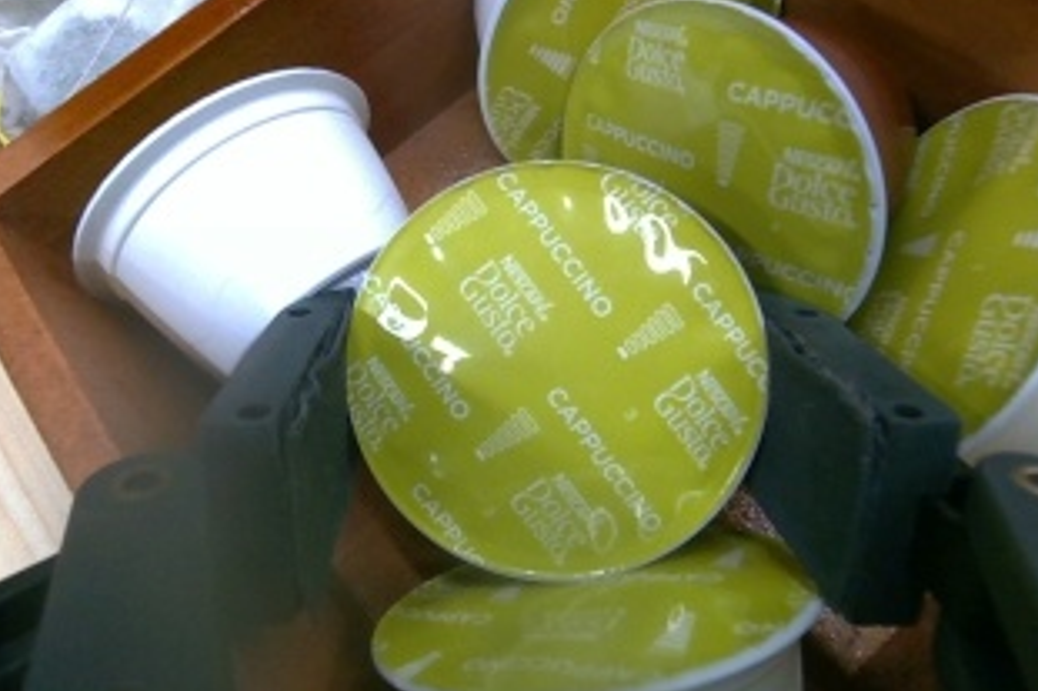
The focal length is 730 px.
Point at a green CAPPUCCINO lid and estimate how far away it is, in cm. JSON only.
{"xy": [555, 335], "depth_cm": 7.9}
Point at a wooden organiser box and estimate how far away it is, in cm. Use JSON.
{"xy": [992, 8], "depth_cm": 9.4}
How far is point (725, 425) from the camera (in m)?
0.078
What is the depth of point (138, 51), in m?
0.107
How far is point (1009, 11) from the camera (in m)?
0.092
